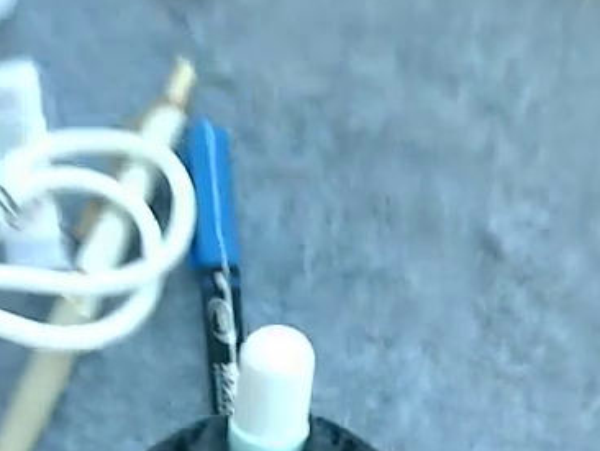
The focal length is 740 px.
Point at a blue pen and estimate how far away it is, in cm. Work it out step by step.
Position in the image: (209, 158)
Edge pixels: (194, 268), (238, 265)
Apparent span = √((238 - 194)² + (268 - 265)²) = 44 px
Real span ≈ 1.3 cm
Distance = focal length · real span / apparent span = 740 · 1.3 / 44 = 21.9 cm
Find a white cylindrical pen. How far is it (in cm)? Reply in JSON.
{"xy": [277, 358], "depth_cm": 12.0}
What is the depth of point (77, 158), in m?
0.222
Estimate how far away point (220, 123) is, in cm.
22.0
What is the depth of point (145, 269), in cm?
20.8
